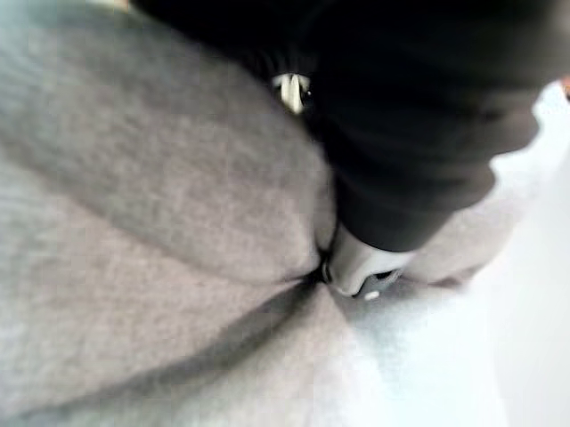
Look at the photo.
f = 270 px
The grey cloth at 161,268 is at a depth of 2.4 in.
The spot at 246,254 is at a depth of 2.7 in.
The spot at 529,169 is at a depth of 3.5 in.
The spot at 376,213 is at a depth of 2.6 in.
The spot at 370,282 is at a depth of 3.2 in.
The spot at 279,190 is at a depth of 3.0 in.
